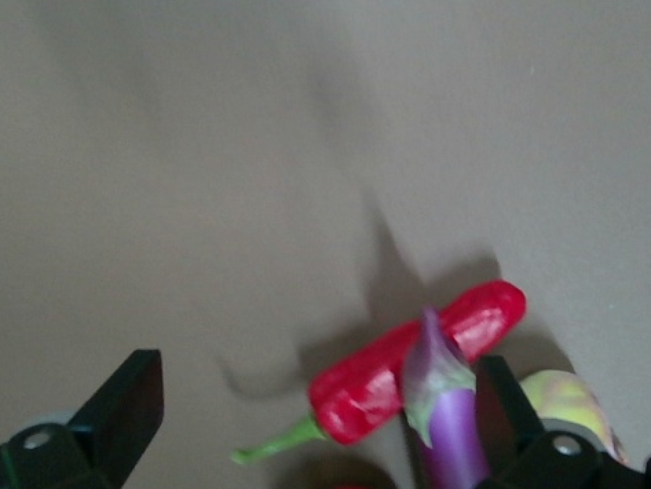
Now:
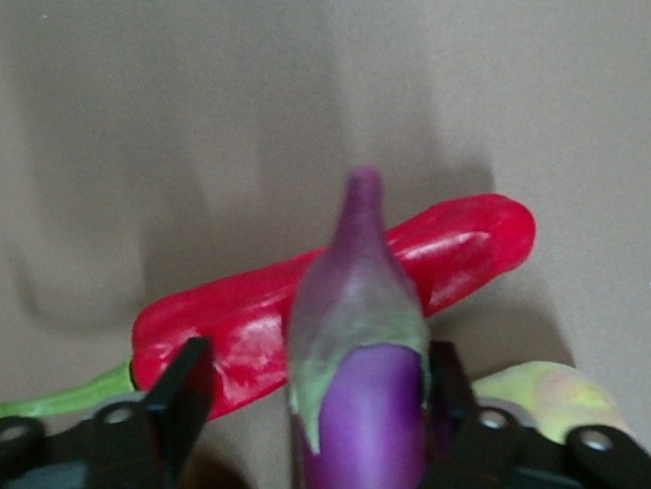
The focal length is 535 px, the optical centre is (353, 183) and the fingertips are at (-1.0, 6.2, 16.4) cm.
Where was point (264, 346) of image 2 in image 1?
[385, 392]
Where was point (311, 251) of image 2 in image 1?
[398, 328]
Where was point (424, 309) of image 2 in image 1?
[471, 364]
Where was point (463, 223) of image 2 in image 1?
[484, 304]
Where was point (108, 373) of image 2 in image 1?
[299, 423]
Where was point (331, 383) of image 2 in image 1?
[433, 413]
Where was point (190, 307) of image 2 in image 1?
[339, 378]
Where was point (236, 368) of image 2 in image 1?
[372, 408]
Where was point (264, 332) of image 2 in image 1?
[384, 385]
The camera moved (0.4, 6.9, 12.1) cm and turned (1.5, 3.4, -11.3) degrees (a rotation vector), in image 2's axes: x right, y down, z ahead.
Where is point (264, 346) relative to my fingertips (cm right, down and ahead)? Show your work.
Match in image 1: (385, 392)
Lens distortion: small
Without the rotation = (385, 392) rotated by (-1.5, -3.4, 11.3) degrees = (310, 407)
Shift in y = 407 − 346 = 61 px
Pixels from centre = 407 − 183 = 224 px
Depth = (focal length × move down − pixels from centre × move ahead) / shift = (535 × 6.9 − 224 × 12.1) / 61 = (3691.5 − 2710.4) / 61 = 981.1 / 61 = 16.1 cm
Right of the camera = (x − centre x) × depth / focal length = (264 − 353) × 16.1 / 535 = -2.7 cm
Down from the camera = (y − centre y) × depth / focal length = (346 − 183) × 16.1 / 535 = 4.9 cm
Offset = (right, down, depth) − fingertips = (-2.7, 4.9, 16.1) − (-1.0, 6.2, 16.4) = (-1.7, -1.3, -0.3) cm
Between the fingers? maybe
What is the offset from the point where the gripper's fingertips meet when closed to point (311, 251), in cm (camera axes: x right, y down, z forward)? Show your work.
Match in image 1: (398, 328)
Lens distortion: small
Without the rotation = (398, 328) rotated by (-1.5, -3.4, 11.3) degrees = (336, 346)
Shift in y = 346 − 251 = 95 px
Pixels from centre = 346 − 183 = 163 px
Depth = (focal length × move down − pixels from centre × move ahead) / shift = (535 × 6.9 − 163 × 12.1) / 95 = (3691.5 − 1972.3) / 95 = 1719.2 / 95 = 18.1 cm
Right of the camera = (x − centre x) × depth / focal length = (311 − 353) × 18.1 / 535 = -1.4 cm
Down from the camera = (y − centre y) × depth / focal length = (251 − 183) × 18.1 / 535 = 2.3 cm
Offset = (right, down, depth) − fingertips = (-1.4, 2.3, 18.1) − (-1.0, 6.2, 16.4) = (-0.4, -3.9, 1.7) cm
Between the fingers? no
